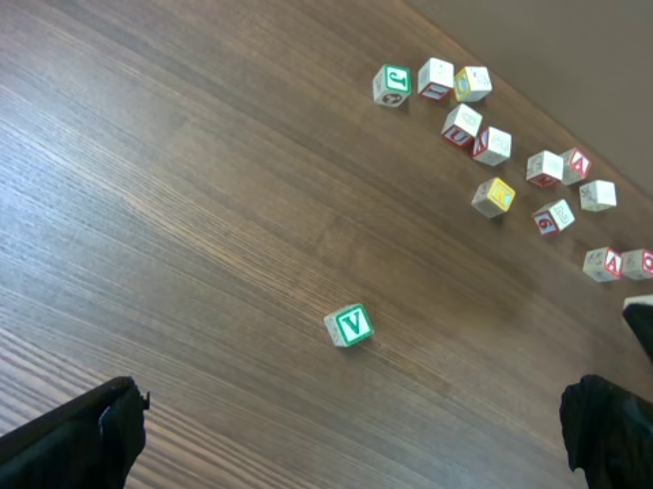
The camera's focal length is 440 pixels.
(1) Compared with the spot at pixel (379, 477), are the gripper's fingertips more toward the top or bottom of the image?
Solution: top
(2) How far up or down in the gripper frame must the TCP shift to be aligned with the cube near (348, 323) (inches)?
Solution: 6.4 inches down
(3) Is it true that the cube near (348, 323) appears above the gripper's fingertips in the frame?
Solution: yes
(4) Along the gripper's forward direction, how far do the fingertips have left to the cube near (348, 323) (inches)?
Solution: ~9.9 inches
